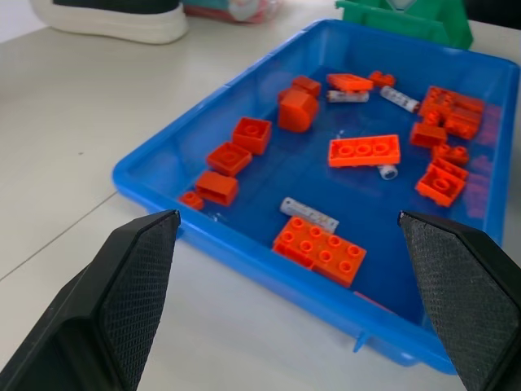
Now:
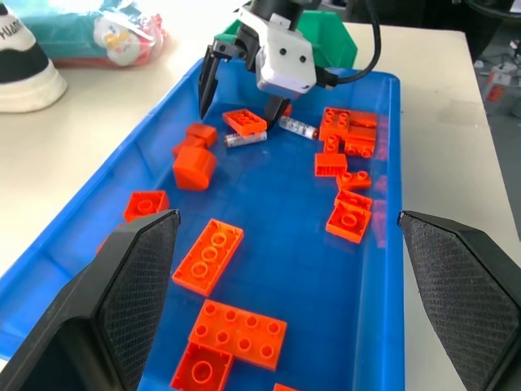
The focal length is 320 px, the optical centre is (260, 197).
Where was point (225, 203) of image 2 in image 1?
[320, 147]
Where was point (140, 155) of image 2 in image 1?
[254, 87]
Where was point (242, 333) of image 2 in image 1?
[324, 248]
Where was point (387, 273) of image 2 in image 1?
[484, 218]
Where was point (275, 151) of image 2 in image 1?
[374, 113]
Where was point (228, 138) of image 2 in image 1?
[331, 93]
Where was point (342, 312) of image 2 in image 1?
hidden
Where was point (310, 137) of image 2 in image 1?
[410, 109]
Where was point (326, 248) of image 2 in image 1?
[413, 204]
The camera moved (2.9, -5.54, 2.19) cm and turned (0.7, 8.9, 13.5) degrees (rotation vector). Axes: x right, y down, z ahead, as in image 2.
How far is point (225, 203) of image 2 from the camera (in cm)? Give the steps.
Match in image 1: (320, 147)
Lens distortion: small
Without the rotation = (320, 147) rotated by (-0.7, -8.9, -13.5) degrees = (257, 145)
Disparity in y = 145 - 203 = -58 px
Pixels from centre = 145 - 197 = -52 px
Depth = (focal length × move down - pixels from centre × move ahead) / disparity = (320 × (-5.54) - (-52) × 2.19) / (-58) = (-1772.8 - (-113.88)) / (-58) = -1658.92 / (-58) = 28.6 cm
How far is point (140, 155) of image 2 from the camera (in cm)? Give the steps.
Match in image 1: (254, 87)
Lens distortion: small
Without the rotation = (254, 87) rotated by (-0.7, -8.9, -13.5) degrees = (179, 99)
Disparity in y = 99 - 155 = -56 px
Pixels from centre = 99 - 197 = -98 px
Depth = (focal length × move down - pixels from centre × move ahead) / disparity = (320 × (-5.54) - (-98) × 2.19) / (-56) = (-1772.8 - (-214.62)) / (-56) = -1558.18 / (-56) = 27.8 cm
